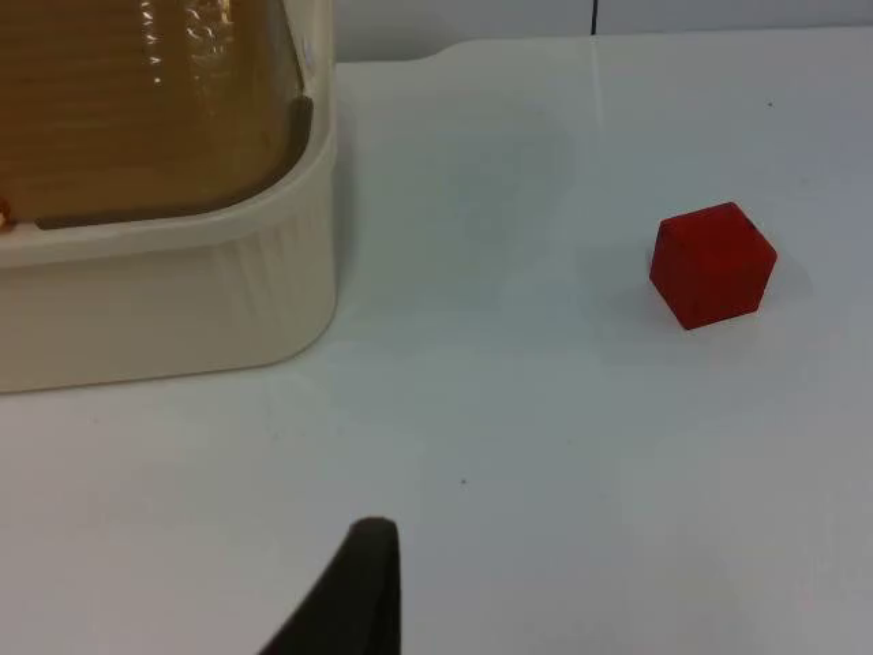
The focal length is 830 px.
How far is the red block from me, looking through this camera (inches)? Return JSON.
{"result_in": 18.8}

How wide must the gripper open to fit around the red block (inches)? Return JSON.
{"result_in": 3.0}

